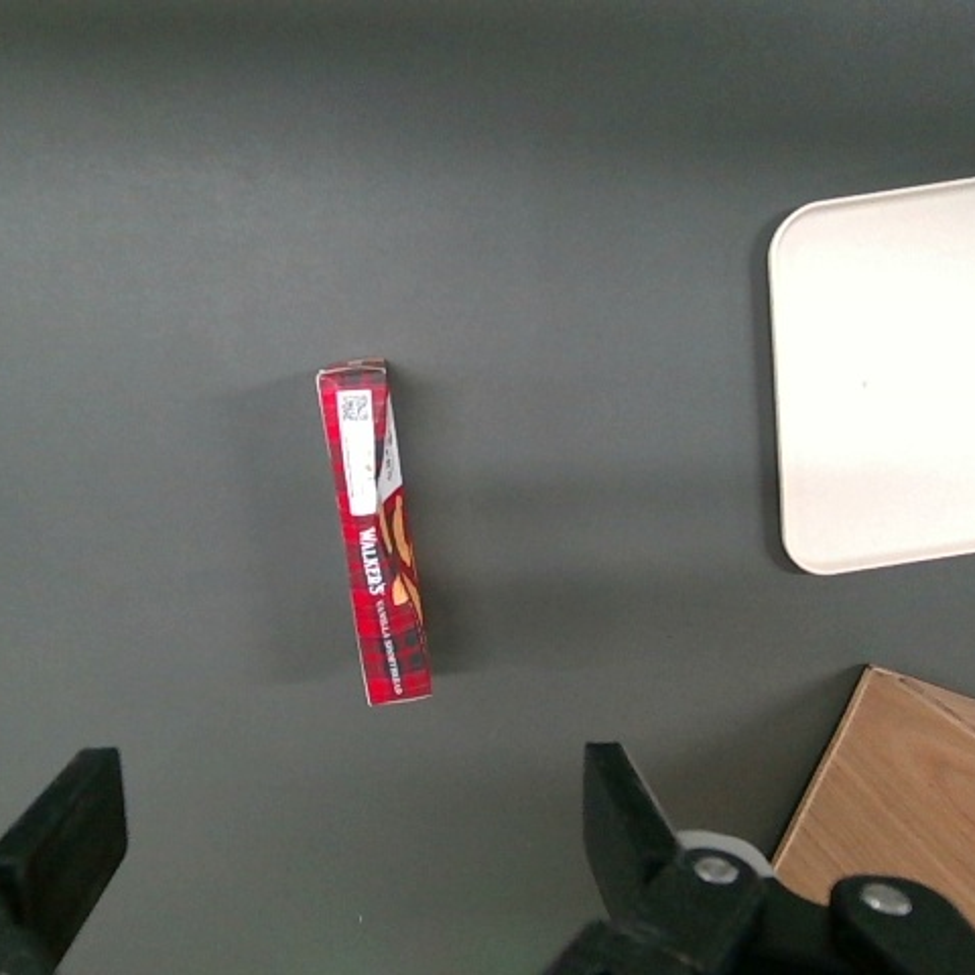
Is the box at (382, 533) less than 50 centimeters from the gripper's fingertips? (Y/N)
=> Y
